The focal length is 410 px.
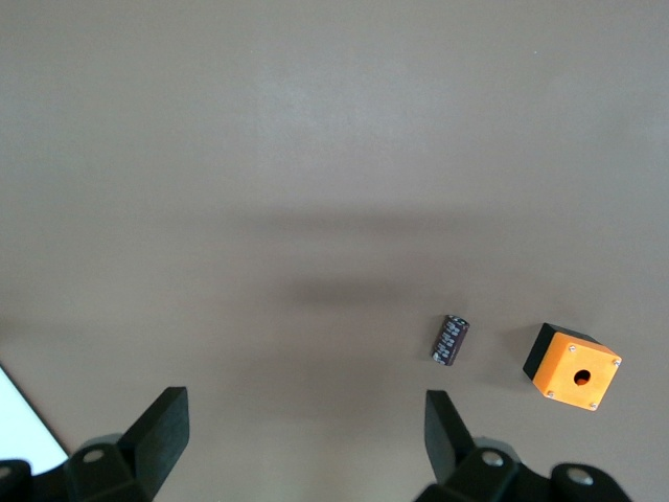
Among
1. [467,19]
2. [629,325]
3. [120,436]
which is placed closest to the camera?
[120,436]

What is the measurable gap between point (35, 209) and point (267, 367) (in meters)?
0.367

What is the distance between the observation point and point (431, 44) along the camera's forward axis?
467 millimetres

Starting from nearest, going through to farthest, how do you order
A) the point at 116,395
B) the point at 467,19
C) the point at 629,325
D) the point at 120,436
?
the point at 120,436, the point at 467,19, the point at 629,325, the point at 116,395

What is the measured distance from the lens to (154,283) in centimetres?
53.9

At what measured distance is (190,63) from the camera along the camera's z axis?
0.474 meters

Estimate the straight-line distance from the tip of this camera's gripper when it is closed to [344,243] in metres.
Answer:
0.367

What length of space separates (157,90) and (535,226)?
49.8 centimetres

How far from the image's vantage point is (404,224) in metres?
0.516

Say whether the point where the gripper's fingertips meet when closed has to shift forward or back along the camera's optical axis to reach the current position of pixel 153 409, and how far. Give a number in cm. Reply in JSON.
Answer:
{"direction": "back", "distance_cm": 3.4}

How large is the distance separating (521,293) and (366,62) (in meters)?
0.354

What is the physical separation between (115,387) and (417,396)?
433mm

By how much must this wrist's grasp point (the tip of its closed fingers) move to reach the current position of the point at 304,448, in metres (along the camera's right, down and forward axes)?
(-0.037, 0.229, 0.431)

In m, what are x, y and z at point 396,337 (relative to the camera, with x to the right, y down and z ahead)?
(0.081, 0.115, 0.552)

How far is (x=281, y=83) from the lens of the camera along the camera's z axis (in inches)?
18.83

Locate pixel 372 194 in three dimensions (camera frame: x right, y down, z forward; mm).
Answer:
(44, -73, 508)

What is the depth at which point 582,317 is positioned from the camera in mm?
542

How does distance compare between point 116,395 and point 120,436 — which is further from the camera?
point 116,395

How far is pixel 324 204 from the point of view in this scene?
51.1 cm

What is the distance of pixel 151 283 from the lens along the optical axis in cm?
53.9

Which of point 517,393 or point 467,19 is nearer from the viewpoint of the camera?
point 467,19

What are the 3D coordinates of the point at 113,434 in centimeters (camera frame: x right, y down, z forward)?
(-33.2, 27.0, 59.4)

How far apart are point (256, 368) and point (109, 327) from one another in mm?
211

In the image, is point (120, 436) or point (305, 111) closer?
point (120, 436)

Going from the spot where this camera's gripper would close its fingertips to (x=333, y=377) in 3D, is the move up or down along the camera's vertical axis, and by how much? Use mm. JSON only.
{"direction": "down", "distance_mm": 115}

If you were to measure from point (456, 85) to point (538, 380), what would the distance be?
1.258ft

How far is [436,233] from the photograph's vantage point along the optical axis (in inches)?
20.41
